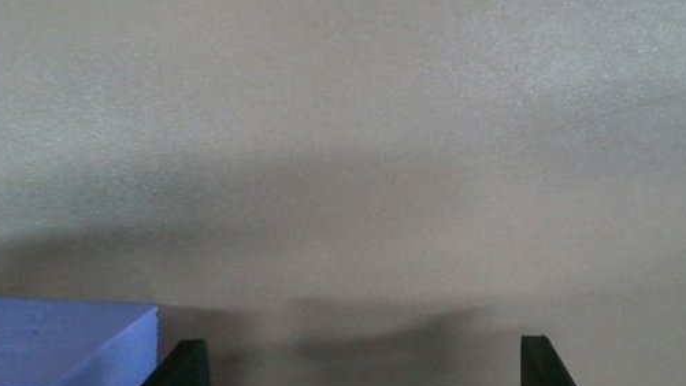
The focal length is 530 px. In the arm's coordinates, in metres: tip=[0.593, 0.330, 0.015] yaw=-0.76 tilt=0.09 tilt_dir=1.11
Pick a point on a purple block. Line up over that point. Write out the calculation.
Purple block: pixel (43, 363)
Going straight down, the gripper lands at: (369, 328)
Gap right in the picture: about -0.081 m
Gap up in the picture: about 0.007 m, after correcting for the viewing angle (in raw pixels, the point is below the landing spot)
Picture right, in the arm's axes = (cos(yaw), sin(yaw)) = (cos(-0.76), sin(-0.76)) = (0.725, -0.689)
Picture up, in the arm's axes = (-sin(yaw), cos(yaw)) = (0.689, 0.725)
Move = gap right * picture right + gap up * picture up = -0.081 * (0.725, -0.689) + 0.007 * (0.689, 0.725) = (-0.054, 0.061) m
New position = tip + move = (0.593, 0.330) + (-0.054, 0.061) = (0.539, 0.391) m
Distance to move = sqrt((-0.054)^2 + 0.061^2) = 0.081 m
Lined up before moving (within 0.02 m)? 0.081 >= 0.02, so no
